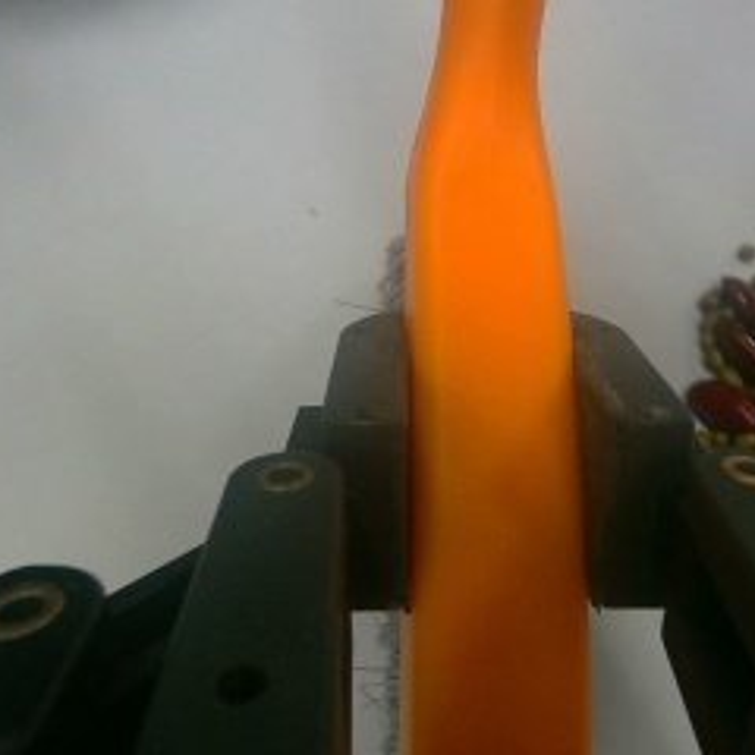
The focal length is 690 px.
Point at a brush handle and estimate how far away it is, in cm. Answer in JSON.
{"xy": [498, 621], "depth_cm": 8.3}
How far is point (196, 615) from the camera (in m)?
0.055
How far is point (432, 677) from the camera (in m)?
0.083
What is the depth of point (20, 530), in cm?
17.4
